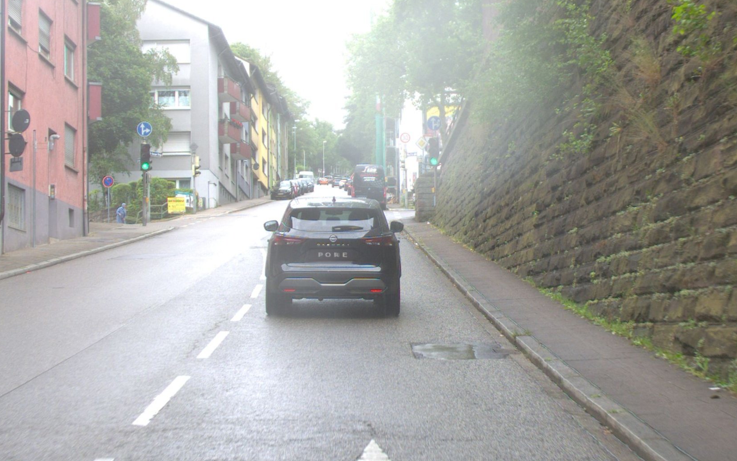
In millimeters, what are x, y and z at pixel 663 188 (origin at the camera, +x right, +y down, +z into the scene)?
(3202, -456, 16613)

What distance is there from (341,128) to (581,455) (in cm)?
1037

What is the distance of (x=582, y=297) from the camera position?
20.5 metres

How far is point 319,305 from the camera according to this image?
19.7 meters

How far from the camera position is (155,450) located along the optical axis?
9776 millimetres

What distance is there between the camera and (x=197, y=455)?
9.51 metres

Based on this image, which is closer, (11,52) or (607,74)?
(607,74)

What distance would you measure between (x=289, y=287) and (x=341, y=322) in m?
0.83

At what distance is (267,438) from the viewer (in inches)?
403

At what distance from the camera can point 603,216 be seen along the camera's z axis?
67.0ft

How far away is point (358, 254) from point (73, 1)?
29725mm

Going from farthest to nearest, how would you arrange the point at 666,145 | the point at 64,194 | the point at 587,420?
the point at 64,194 → the point at 666,145 → the point at 587,420

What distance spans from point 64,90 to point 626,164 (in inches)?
1151

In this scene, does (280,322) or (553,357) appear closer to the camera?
(553,357)

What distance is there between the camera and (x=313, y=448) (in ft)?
32.3

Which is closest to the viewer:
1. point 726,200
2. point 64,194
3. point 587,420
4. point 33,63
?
point 587,420

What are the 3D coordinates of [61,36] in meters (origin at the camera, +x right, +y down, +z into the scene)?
(-9.18, -5.77, 45.89)

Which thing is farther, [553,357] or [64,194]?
[64,194]

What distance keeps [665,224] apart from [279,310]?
18.7 ft

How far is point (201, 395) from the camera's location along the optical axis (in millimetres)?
12484

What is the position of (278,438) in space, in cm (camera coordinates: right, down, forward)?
(-61, 139, 1029)

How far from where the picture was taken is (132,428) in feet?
35.1

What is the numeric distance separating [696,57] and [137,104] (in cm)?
5592
